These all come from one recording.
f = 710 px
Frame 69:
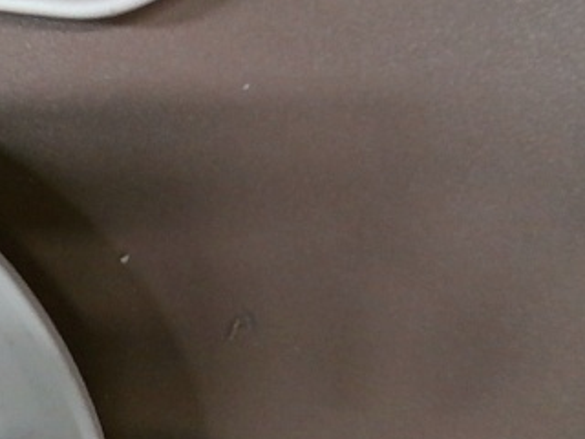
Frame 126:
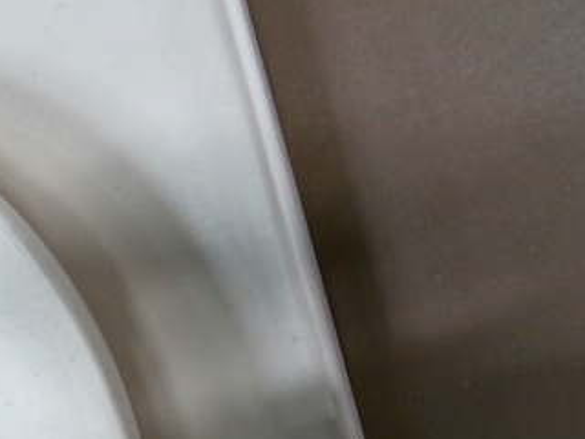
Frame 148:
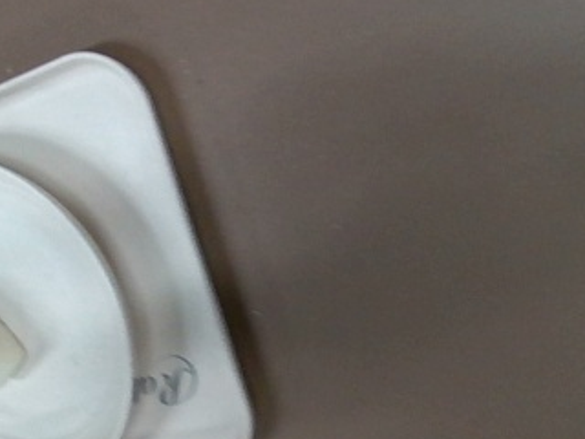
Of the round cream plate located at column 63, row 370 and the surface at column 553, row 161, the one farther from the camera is the round cream plate located at column 63, row 370.
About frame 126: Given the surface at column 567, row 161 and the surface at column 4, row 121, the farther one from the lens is the surface at column 4, row 121.
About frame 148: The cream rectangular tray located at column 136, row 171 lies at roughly 336mm from the camera.
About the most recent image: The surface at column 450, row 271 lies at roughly 305mm from the camera.
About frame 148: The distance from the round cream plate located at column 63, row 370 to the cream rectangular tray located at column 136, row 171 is 130mm.
